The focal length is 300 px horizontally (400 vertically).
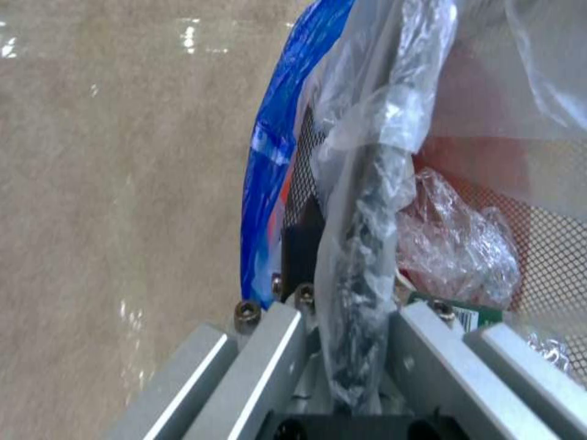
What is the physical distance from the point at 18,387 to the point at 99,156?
0.227 m

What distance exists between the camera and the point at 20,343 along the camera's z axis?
1.156ft

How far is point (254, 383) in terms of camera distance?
0.070m

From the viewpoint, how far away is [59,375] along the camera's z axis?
362mm

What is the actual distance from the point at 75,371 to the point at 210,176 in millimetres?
255

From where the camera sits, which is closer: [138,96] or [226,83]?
[138,96]

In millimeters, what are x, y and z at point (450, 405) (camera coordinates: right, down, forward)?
(38, 34, 71)

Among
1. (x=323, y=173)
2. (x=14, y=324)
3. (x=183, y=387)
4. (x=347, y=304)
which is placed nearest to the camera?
(x=183, y=387)

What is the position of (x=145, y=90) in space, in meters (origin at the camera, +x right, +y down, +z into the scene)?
(-0.212, -0.141, 0.431)

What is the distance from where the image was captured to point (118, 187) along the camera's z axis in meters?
0.406

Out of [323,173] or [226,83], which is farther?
[226,83]

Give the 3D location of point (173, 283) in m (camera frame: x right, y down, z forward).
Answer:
(-0.168, 0.067, 0.420)

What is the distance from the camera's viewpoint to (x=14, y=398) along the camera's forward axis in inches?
13.61

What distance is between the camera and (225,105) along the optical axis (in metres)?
0.476

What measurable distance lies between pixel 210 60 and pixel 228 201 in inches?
6.80

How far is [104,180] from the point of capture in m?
0.401

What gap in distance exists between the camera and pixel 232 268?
0.453m

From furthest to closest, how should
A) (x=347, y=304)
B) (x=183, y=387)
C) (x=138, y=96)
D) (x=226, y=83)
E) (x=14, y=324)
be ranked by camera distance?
(x=226, y=83) > (x=138, y=96) > (x=14, y=324) > (x=347, y=304) > (x=183, y=387)

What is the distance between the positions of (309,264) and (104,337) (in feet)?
1.202

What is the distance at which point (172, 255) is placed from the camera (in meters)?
0.423

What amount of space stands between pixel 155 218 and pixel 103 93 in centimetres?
14.7

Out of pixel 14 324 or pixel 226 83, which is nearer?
pixel 14 324

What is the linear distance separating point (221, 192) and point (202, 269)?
9.1cm
